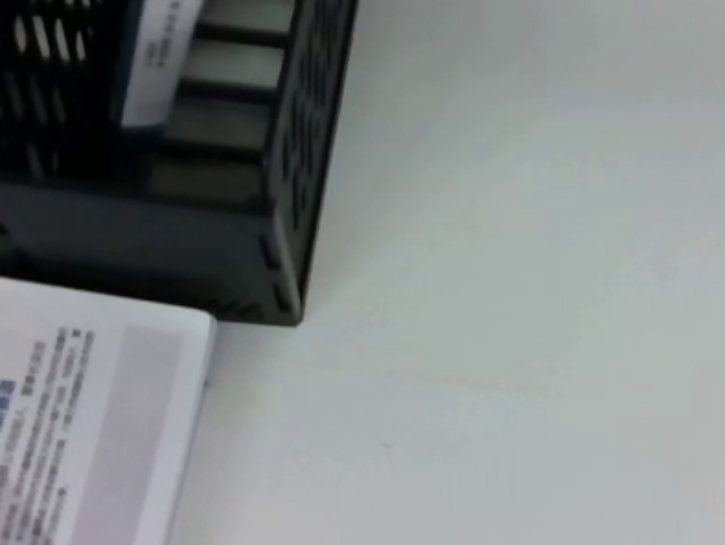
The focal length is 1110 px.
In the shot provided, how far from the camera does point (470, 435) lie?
1.215 feet

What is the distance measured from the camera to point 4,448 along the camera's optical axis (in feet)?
1.154

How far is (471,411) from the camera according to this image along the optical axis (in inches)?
14.70

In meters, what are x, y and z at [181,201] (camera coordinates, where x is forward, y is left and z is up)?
(0.304, 0.049, 0.019)

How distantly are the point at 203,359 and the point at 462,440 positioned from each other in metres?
0.090

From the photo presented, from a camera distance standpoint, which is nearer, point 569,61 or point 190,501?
point 190,501

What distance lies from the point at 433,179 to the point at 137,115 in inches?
4.60

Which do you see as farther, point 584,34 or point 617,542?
point 584,34

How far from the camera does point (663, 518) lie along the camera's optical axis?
0.359 meters

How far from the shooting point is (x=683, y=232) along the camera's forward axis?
0.397 metres

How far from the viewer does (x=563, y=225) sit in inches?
15.69

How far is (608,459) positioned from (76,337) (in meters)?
0.178

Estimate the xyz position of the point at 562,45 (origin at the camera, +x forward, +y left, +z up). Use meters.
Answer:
(0.427, -0.076, 0.086)

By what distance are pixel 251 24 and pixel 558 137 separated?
126 millimetres

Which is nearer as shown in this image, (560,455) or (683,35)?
(560,455)

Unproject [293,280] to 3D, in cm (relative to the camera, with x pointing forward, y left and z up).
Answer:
(35.8, 2.2, -0.3)

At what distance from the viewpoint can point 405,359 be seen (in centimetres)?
38.1

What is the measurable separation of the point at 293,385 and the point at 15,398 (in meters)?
0.089

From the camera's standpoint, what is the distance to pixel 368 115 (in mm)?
417

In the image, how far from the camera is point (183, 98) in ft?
1.400

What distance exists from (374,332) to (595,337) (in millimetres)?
76
